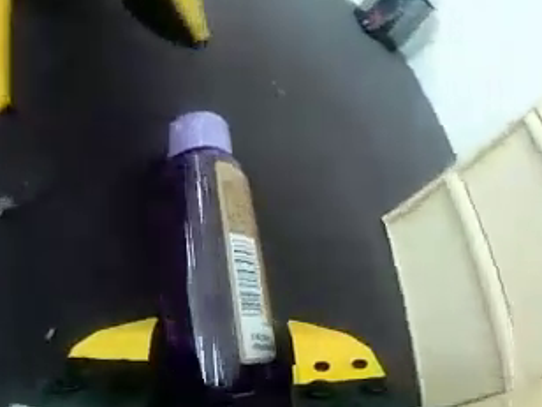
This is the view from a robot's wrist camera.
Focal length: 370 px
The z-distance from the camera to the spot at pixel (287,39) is 310mm.
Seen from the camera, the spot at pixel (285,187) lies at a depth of 202mm.
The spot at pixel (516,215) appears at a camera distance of 160mm.
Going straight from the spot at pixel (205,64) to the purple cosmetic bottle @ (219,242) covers 143mm.
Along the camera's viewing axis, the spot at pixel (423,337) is 192mm out.
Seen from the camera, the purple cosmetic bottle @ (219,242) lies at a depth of 117mm.
